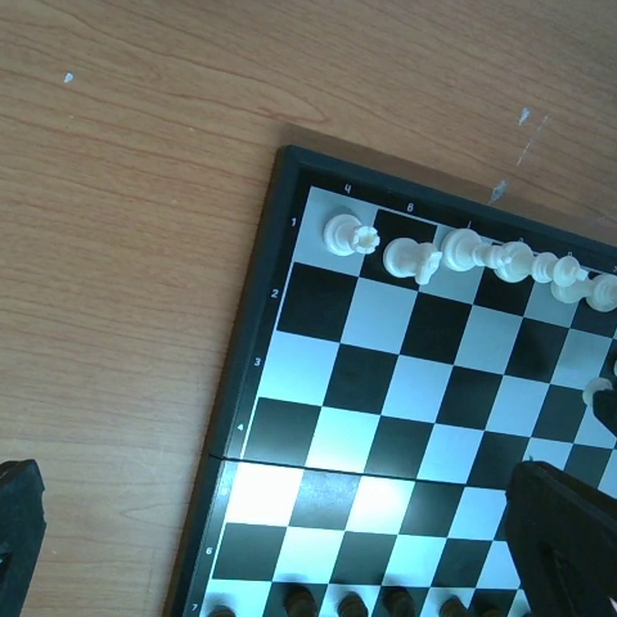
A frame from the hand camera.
The board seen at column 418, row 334, relative to the gripper: left side or right side?
1) right
2) left
-> 1) right
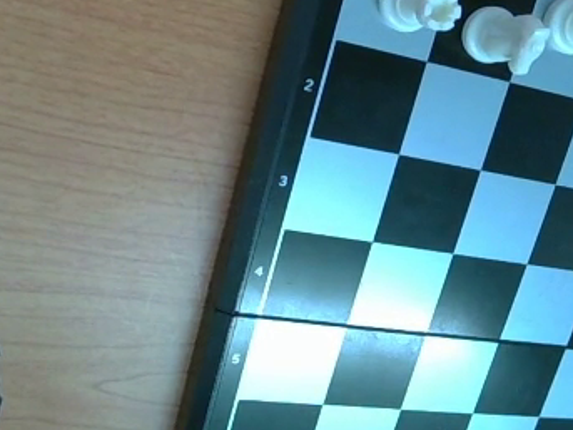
The board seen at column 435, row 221, relative to the gripper: left side or right side?
1) right
2) left
-> 1) right
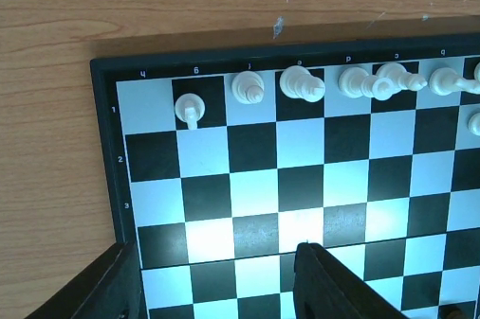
The board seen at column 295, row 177, relative to the gripper: left side or right side?
1) right
2) left
-> 1) right
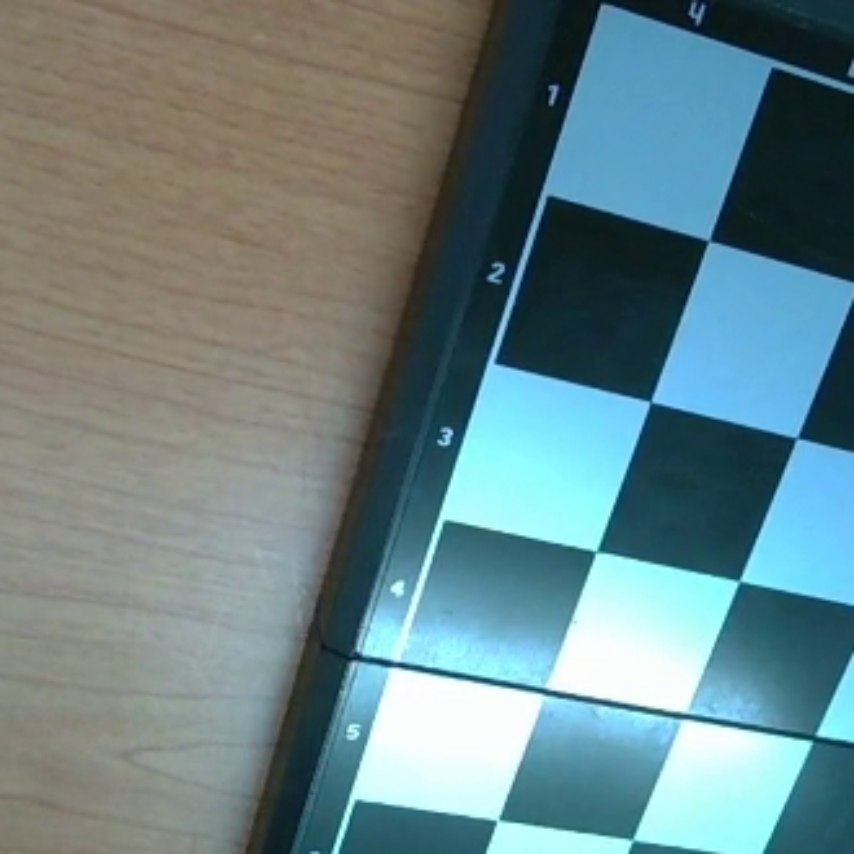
The board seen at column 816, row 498, relative to the gripper: left side or right side?
1) right
2) left
-> 1) right
